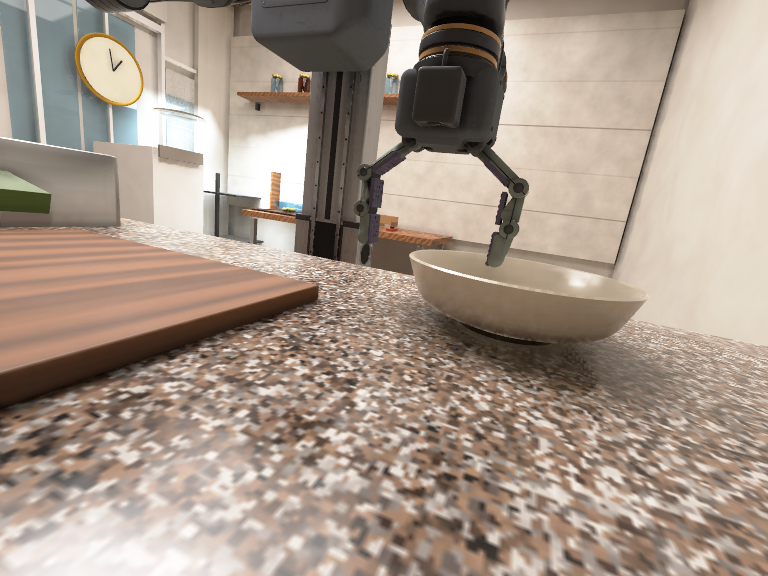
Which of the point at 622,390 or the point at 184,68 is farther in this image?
the point at 184,68

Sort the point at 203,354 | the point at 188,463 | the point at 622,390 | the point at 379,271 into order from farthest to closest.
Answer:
the point at 379,271 > the point at 622,390 > the point at 203,354 > the point at 188,463

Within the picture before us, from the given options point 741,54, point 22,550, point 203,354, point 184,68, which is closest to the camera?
point 22,550

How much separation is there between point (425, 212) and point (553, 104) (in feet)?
3.89

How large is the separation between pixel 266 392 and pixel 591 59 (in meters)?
3.10

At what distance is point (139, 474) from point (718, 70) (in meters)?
2.40

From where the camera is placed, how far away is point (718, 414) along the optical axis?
192mm

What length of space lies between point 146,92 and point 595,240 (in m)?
3.77

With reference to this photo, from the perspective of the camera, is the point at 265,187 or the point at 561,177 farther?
the point at 265,187

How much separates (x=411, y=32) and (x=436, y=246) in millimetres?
1708

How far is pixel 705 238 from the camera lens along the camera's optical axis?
137.2 centimetres

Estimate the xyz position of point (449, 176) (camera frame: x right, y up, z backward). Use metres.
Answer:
(0.534, 0.908, -2.853)

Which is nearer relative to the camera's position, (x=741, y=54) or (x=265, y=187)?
(x=741, y=54)

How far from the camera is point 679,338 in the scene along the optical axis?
33.7 cm

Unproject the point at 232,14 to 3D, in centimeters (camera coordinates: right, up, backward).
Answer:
(-147.6, 266.4, -341.1)

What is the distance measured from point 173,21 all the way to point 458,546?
417.5cm

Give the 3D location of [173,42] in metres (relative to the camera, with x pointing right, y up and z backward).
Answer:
(-1.831, 2.135, -3.046)

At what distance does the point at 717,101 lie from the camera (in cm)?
152.4

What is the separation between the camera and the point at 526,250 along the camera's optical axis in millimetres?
2796

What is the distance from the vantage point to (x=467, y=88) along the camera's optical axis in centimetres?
25.8

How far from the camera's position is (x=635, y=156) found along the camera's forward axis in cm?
237.2

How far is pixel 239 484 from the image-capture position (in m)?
0.11

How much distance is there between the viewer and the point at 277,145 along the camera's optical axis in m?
3.42
